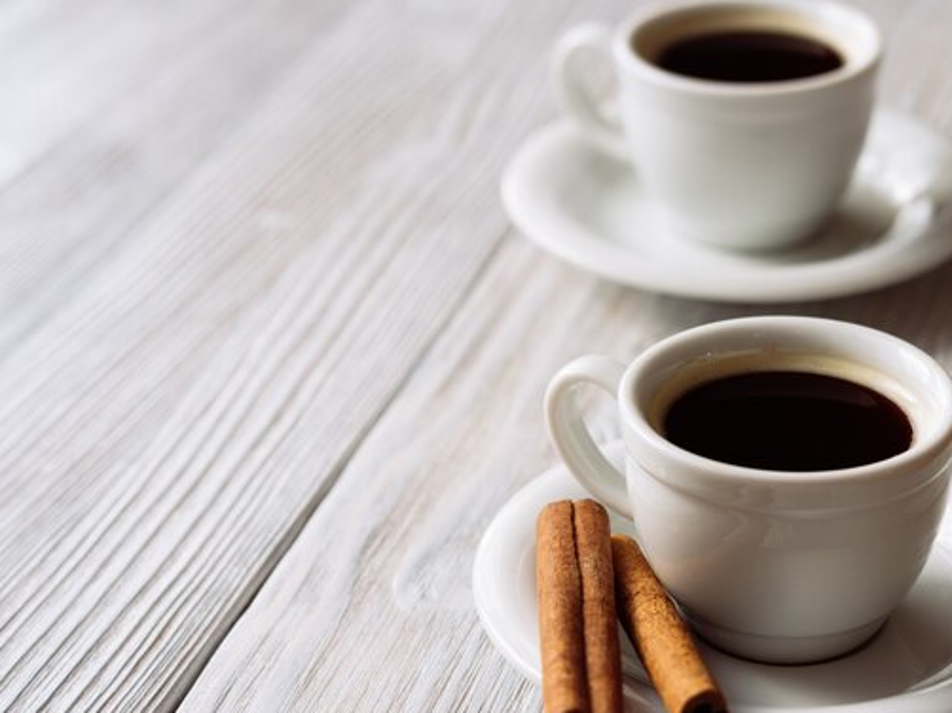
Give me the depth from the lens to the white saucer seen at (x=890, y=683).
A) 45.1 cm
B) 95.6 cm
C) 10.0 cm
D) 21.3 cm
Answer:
A
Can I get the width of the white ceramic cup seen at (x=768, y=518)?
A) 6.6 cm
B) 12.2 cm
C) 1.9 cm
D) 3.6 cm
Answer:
A
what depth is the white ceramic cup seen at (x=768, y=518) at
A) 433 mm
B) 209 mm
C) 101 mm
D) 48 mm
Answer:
A
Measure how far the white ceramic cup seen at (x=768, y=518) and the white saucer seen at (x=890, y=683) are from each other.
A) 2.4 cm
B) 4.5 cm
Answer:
B
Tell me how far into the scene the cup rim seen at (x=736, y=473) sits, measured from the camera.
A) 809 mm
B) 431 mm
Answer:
B
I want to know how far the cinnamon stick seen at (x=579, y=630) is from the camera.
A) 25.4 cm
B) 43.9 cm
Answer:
B
